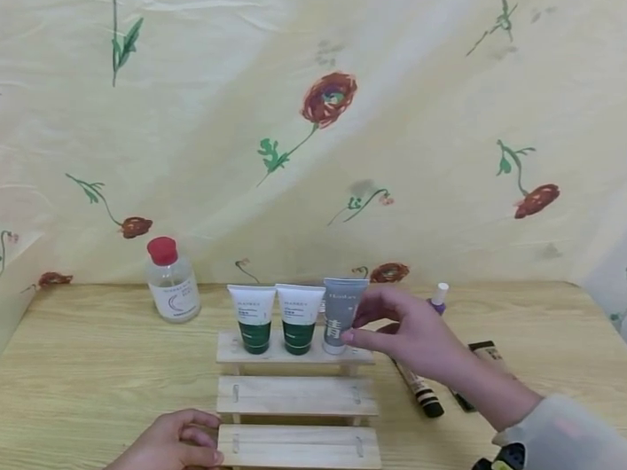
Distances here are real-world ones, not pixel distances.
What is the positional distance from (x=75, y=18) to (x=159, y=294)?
1.394 ft

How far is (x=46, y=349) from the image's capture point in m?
0.633

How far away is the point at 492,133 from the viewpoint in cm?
59.9

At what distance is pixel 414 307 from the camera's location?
0.472m

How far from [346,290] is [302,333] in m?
0.091

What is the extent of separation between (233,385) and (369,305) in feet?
0.692

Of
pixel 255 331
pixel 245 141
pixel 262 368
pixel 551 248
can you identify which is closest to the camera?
pixel 255 331

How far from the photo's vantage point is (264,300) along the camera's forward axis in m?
0.465

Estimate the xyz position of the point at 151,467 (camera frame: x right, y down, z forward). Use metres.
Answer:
(-0.173, 0.279, 0.418)

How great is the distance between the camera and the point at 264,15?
446mm

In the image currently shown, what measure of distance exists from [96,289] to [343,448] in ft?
1.822

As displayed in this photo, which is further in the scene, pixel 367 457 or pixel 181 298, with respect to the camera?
pixel 181 298

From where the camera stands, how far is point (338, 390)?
1.744 feet

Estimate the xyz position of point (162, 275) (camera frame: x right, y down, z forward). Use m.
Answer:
(-0.243, 0.071, 0.645)

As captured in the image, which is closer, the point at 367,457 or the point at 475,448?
the point at 367,457

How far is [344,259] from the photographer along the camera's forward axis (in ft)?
2.501

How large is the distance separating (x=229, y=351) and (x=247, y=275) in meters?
0.256

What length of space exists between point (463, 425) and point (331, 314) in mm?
272

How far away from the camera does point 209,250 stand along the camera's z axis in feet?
2.344

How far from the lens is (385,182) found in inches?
25.17

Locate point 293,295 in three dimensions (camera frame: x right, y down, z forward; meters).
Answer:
(-0.023, 0.075, 0.469)

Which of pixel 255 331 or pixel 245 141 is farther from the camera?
pixel 245 141

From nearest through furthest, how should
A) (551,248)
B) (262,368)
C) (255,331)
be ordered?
(255,331) < (262,368) < (551,248)
